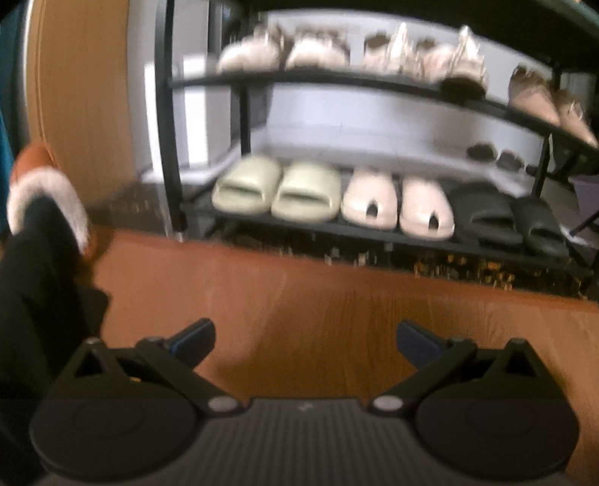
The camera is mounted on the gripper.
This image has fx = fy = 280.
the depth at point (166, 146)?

The camera is separated from point (166, 146) by 0.365 m.

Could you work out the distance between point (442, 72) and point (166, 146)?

distance from point (442, 72) to point (166, 146) is roughly 0.377 m

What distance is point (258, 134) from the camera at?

Relative to the camera, point (258, 134) sits at a depth of 1.318 m.

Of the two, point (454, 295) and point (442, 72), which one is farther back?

Between point (454, 295) and point (442, 72), the more distant from the lens is point (454, 295).

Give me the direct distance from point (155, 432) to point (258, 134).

The vector from point (155, 432) to point (258, 134) has a length of 1.414 m.

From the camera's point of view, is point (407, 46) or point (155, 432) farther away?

Of the pair point (155, 432) and point (407, 46), the one farther out is point (407, 46).

